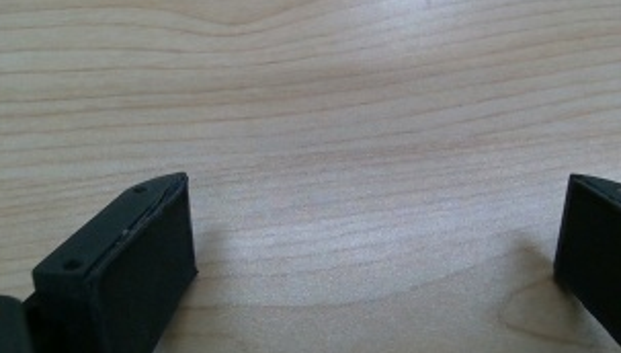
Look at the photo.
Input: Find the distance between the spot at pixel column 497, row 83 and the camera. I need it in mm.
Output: About 122 millimeters from the camera.
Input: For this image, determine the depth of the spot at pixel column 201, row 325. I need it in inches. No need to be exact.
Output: It's 4 inches away.
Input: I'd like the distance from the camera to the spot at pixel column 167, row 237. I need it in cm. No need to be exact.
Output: Maybe 8 centimeters.
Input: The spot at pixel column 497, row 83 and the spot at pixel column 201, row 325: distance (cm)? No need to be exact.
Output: Somewhere around 10 centimeters.
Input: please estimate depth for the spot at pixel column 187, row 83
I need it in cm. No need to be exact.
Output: It's about 13 centimeters away.
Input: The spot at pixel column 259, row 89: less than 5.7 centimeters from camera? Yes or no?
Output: no
